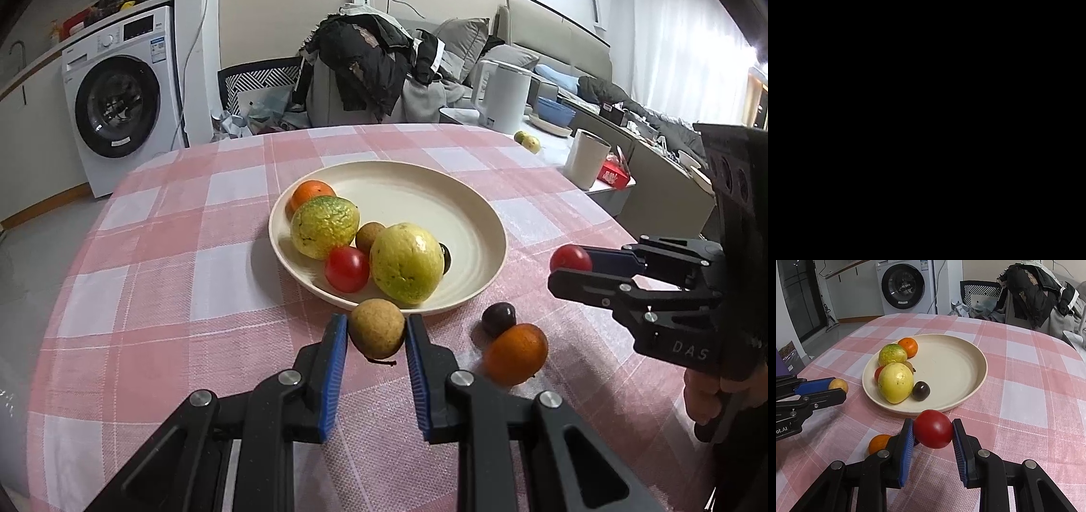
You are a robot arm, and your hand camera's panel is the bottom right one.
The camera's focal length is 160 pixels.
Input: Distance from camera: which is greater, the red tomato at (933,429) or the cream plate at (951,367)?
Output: the cream plate
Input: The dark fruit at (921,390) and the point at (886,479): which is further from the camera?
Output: the dark fruit at (921,390)
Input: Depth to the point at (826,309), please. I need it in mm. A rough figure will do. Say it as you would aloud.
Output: two thousand one hundred fifty-four millimetres
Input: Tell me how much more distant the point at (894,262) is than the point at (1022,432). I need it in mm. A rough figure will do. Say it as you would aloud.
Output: one thousand one hundred seventy-two millimetres
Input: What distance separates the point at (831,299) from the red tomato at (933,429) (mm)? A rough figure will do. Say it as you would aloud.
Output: three thousand two hundred twenty-four millimetres
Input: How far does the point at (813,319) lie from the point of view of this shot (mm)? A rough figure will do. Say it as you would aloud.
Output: one thousand nine hundred eighty-three millimetres
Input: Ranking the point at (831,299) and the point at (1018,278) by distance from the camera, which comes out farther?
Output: the point at (831,299)
